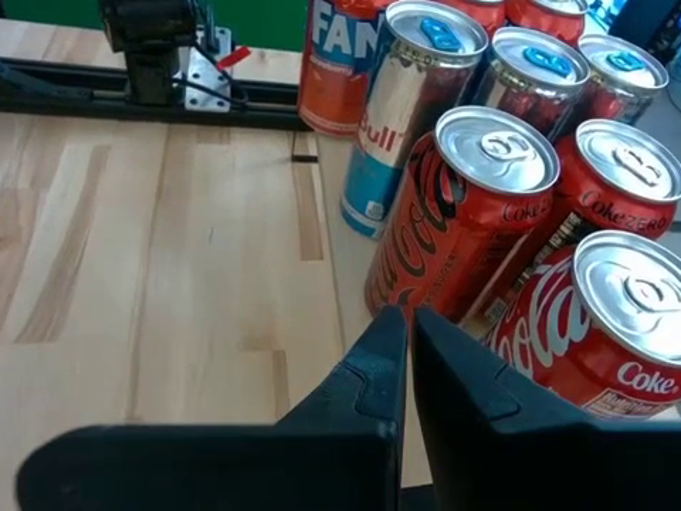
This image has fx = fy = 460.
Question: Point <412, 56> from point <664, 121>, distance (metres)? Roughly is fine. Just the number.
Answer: 3.07

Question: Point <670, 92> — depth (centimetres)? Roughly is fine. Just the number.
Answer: 277

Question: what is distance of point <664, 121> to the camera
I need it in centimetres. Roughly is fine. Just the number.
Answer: 254

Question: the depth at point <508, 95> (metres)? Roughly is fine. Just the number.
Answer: 0.21

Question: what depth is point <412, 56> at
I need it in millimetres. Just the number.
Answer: 207

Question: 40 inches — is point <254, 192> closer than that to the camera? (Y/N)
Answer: Y

